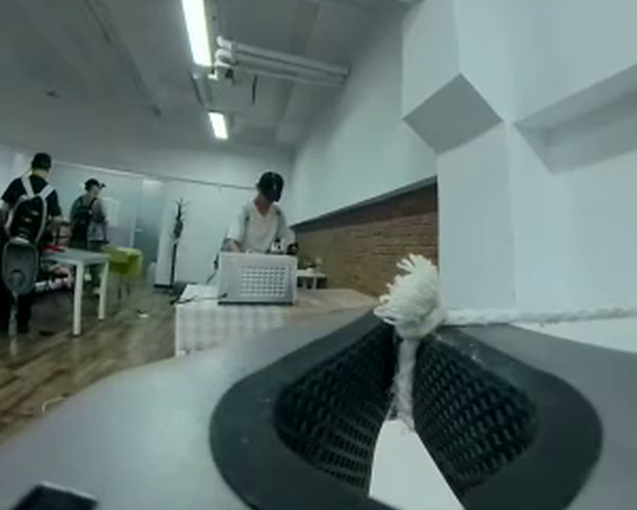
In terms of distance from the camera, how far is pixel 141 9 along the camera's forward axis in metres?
2.928

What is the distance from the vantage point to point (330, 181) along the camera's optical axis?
3.461 metres

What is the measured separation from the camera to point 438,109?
0.972 metres

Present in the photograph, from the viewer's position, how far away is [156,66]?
4.284 meters

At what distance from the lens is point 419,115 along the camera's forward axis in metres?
1.079

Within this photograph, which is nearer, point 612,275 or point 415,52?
point 612,275

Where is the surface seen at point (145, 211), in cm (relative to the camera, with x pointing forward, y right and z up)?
(621.0, -340.7, 68.7)

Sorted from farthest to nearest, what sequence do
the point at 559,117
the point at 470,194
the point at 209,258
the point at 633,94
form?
the point at 209,258 → the point at 470,194 → the point at 559,117 → the point at 633,94

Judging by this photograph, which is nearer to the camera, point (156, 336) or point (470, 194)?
point (470, 194)

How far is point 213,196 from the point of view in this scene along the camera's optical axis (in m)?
6.278

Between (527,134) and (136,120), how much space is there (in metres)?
6.987

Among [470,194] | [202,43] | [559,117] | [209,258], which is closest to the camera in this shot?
[559,117]

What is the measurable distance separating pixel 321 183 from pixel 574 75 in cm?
339.3

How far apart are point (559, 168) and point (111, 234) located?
7131 millimetres

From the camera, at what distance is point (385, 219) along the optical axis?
2.305 meters

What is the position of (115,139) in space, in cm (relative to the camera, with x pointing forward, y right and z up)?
(579.0, -409.0, 198.1)

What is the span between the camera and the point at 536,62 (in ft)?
2.187

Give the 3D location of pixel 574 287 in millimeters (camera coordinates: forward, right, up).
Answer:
(789, 732, -148)

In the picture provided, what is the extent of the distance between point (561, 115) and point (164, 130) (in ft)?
22.253

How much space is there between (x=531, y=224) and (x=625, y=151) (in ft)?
1.110

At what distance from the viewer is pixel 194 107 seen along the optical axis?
5691mm

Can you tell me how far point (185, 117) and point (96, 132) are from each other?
1847mm
